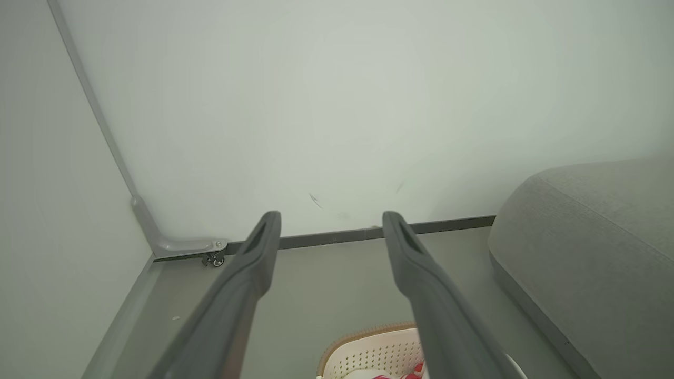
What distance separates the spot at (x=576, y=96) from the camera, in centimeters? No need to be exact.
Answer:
73
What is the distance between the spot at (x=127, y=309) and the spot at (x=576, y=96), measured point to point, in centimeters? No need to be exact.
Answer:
138
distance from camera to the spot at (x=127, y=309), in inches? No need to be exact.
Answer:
24
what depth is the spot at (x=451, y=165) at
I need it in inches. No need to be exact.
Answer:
31
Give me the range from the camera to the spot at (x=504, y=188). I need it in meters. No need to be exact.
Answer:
0.87
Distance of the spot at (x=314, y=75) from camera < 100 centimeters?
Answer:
yes
